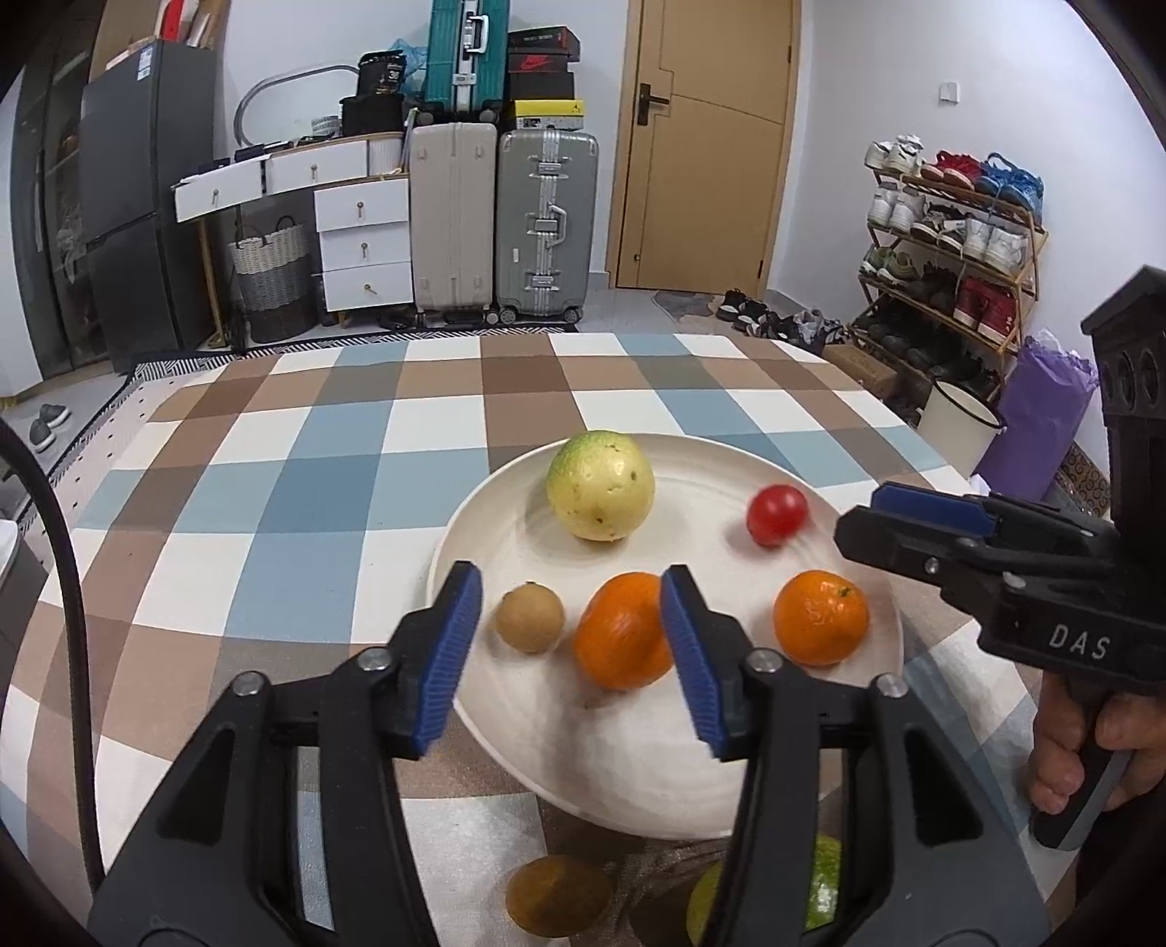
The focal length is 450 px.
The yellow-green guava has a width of 5 cm.
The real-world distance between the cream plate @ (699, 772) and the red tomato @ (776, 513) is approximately 14 cm.
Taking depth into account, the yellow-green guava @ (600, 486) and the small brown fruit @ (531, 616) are 7 cm apart.
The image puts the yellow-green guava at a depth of 21 cm.
